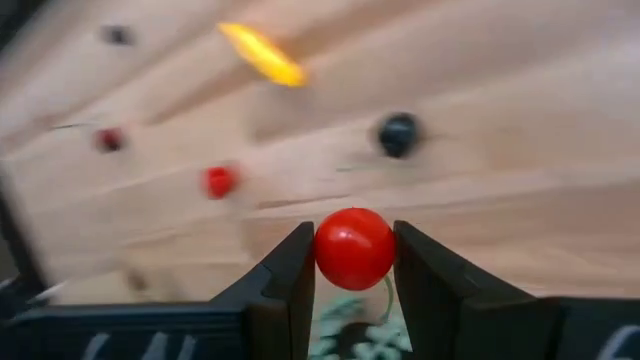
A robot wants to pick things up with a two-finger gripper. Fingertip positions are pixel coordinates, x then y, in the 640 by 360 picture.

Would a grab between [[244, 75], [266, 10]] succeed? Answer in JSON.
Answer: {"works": true}

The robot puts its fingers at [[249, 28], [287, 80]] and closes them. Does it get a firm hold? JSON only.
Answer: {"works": false, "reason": "too_narrow"}

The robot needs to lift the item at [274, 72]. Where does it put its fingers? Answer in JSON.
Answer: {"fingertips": [[256, 77], [279, 28]]}

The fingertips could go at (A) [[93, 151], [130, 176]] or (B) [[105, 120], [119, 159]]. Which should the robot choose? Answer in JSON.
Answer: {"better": "B", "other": "misses"}

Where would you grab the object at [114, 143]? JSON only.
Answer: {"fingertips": [[106, 119], [119, 160]]}

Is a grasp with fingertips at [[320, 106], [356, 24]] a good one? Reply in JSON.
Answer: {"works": false, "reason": "misses"}

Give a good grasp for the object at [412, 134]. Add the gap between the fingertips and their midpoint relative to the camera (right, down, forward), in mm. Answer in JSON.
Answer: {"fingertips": [[384, 97], [423, 168]], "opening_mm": 45, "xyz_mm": [43, -26, 179]}

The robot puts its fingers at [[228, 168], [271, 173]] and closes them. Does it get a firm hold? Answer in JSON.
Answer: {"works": false, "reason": "finger_hits_object"}

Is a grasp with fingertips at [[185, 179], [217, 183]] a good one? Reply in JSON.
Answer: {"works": false, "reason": "finger_hits_object"}

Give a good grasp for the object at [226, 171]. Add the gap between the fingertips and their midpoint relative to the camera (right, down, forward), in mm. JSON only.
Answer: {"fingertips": [[206, 143], [242, 216]], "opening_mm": 65, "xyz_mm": [-81, 0, 258]}

